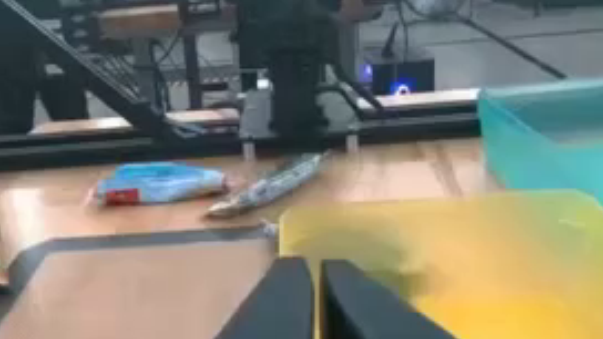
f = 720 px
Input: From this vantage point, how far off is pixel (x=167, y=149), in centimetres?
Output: 77.8 cm.
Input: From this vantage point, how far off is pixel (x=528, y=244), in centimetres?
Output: 45.5 cm.
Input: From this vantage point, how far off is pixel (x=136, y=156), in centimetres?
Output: 77.6 cm.
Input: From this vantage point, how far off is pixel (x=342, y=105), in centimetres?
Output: 79.0 cm.
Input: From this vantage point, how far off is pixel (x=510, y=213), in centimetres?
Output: 45.1 cm.
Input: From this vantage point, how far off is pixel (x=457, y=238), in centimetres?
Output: 45.7 cm.
